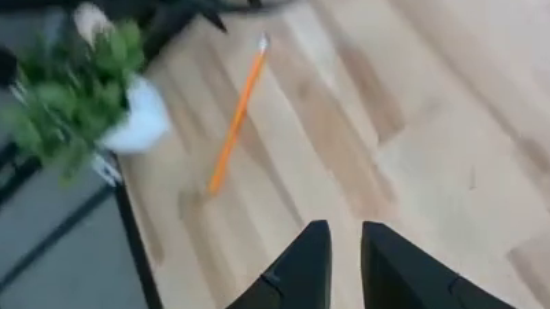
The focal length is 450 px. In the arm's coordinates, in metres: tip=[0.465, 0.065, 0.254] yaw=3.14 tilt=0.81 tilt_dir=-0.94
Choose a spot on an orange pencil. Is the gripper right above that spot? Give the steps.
Orange pencil: pixel (217, 179)
Spot straight below the gripper: (513, 275)
Offset right in the image ≈ -0.279 m
Offset up in the image ≈ 0.103 m
Image right, in the arm's axes = (cos(yaw), sin(yaw)) = (cos(3.14), sin(3.14)) = (-1.000, 0.002)
Image up, in the arm's axes = (-sin(yaw), cos(yaw)) = (-0.002, -1.000)
Move = offset right × image right + offset up × image up = -0.279 × (-1.000, 0.002) + 0.103 × (-0.002, -1.000) = (0.279, -0.104) m
Goal = tip + move = (0.465, 0.065) + (0.279, -0.104) = (0.744, -0.039) m
Length of the move = √(0.279² + (-0.104)²) = 0.298 m
Lined up (within 0.02 m)? 0.298 ≥ 0.02, so no
